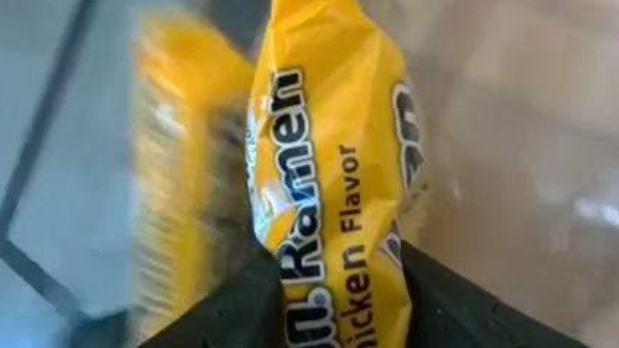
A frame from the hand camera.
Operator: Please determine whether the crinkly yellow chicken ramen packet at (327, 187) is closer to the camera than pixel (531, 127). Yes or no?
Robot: Yes
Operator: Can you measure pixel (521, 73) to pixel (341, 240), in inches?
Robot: 5.6 inches
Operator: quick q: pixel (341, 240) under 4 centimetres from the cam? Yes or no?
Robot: No
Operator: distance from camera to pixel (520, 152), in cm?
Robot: 18.9 centimetres
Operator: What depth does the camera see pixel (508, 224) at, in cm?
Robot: 19.0 centimetres
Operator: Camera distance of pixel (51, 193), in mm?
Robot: 1358 millimetres
